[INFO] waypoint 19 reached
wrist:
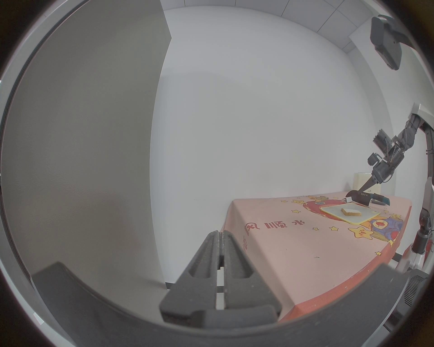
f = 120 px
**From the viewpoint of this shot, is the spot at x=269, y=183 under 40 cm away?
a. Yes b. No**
b

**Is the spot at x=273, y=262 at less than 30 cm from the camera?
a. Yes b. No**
a

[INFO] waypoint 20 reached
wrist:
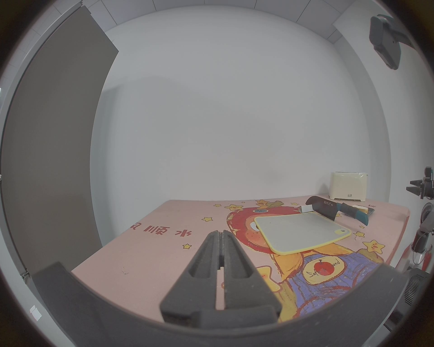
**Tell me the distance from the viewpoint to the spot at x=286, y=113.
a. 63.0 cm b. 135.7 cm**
a

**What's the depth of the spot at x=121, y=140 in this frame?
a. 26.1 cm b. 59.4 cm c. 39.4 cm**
b

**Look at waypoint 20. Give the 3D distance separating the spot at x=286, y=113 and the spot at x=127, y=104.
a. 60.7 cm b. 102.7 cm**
b

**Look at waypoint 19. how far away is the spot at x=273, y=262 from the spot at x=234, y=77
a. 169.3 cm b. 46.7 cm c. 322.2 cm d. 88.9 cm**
d

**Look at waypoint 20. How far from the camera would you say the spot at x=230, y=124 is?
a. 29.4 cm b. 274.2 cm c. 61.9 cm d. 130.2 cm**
c

